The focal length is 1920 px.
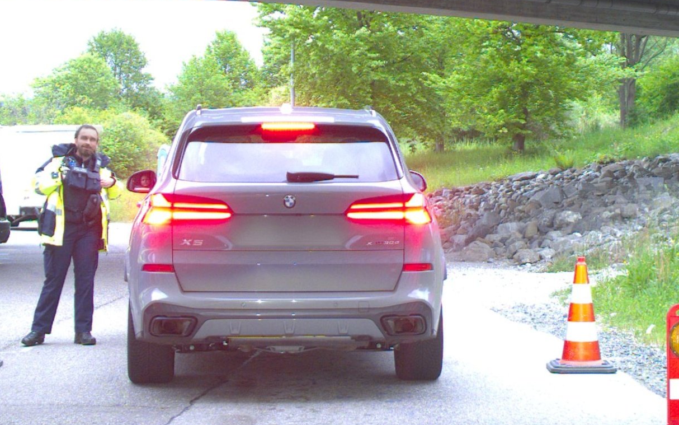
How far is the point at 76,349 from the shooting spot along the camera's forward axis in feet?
47.5

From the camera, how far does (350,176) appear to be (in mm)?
11745

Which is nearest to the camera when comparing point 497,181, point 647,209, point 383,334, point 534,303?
point 383,334

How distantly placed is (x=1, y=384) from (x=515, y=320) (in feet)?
20.9

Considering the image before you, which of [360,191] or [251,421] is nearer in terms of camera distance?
[251,421]

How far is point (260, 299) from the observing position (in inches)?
444

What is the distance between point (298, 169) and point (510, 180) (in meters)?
31.7

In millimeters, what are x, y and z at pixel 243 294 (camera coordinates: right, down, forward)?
(-566, 476, 11304)

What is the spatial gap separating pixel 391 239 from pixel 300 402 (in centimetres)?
112

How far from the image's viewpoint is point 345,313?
11.2 m

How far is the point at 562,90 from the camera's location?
49.1 metres

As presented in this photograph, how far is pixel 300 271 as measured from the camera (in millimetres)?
11273

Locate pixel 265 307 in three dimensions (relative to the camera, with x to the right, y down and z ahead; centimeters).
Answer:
(-42, 54, 1112)

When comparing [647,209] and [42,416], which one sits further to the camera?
[647,209]

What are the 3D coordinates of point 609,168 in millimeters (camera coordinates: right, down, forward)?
(6045, -966, 42760)

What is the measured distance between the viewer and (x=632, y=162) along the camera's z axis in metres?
42.0

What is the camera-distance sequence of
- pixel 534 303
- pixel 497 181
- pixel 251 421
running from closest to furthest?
pixel 251 421 < pixel 534 303 < pixel 497 181

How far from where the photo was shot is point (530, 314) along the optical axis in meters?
18.3

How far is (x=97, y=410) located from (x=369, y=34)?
1535 inches

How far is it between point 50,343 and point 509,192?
2605 cm

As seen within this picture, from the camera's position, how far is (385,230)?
11.3 metres

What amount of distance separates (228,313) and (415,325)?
4.06ft
